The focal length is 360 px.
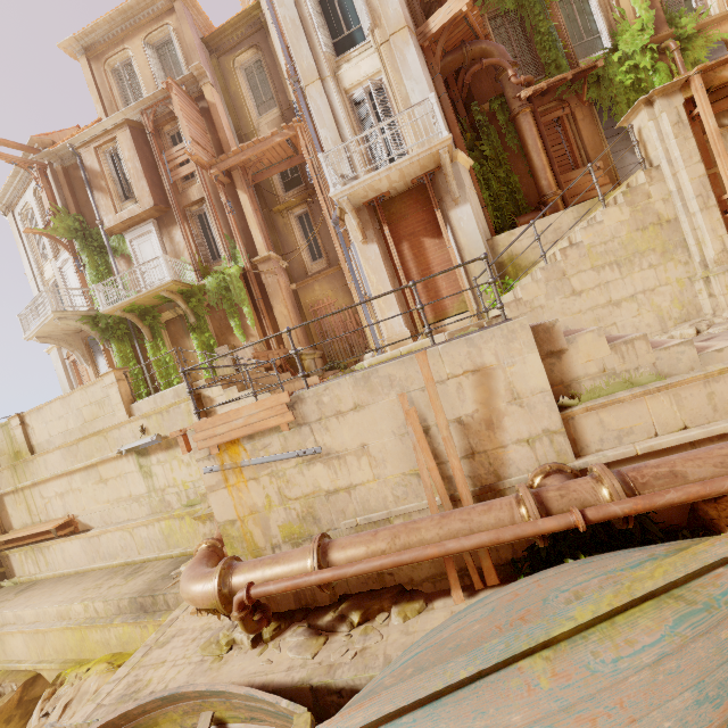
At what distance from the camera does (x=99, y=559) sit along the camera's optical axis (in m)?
11.6

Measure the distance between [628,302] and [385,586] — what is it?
23.1ft

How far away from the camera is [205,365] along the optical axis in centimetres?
1590

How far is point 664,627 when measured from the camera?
2719 millimetres

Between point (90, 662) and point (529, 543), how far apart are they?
429 inches

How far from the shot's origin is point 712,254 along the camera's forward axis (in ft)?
22.4

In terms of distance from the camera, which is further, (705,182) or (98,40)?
(98,40)

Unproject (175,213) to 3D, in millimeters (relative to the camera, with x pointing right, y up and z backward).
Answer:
(-8332, 6670, -16109)

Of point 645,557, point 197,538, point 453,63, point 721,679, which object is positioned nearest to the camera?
point 721,679

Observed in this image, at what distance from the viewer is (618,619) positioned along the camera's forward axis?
284cm

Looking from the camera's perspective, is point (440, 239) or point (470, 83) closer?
point (440, 239)

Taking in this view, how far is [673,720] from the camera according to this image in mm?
2404

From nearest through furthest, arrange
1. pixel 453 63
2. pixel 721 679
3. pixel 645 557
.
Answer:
pixel 721 679, pixel 645 557, pixel 453 63

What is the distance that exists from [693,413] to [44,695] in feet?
48.1

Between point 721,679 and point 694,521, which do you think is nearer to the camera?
point 721,679

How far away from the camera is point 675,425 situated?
467 cm

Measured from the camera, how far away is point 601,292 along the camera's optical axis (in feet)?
24.4

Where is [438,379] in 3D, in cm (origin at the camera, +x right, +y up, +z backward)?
(104, -21, -508)

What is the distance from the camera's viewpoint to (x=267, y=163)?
16.1m

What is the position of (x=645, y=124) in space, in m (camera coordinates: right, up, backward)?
(5.52, 4.69, -7.14)

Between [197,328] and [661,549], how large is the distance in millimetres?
16563

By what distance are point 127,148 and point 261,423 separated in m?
17.3

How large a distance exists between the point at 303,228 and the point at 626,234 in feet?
44.8
